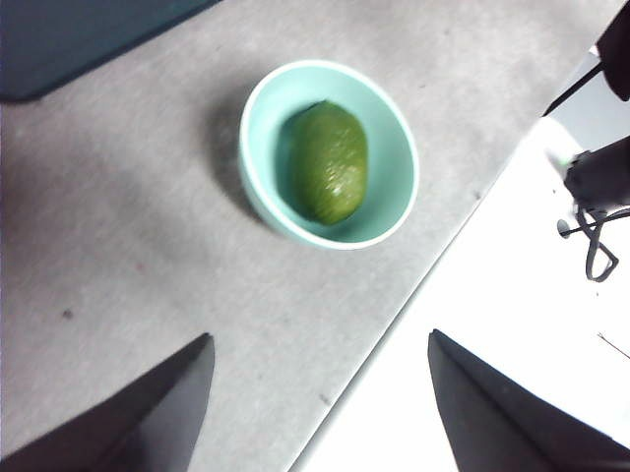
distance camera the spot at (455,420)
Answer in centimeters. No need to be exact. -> 10 cm.
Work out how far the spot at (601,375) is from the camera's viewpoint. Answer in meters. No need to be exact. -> 0.41 m.
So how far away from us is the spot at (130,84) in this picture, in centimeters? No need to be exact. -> 29 cm.
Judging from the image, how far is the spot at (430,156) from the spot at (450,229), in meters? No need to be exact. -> 0.07 m.
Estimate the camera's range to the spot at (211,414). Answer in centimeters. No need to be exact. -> 26 cm.
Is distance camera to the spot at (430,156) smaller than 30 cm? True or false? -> False.
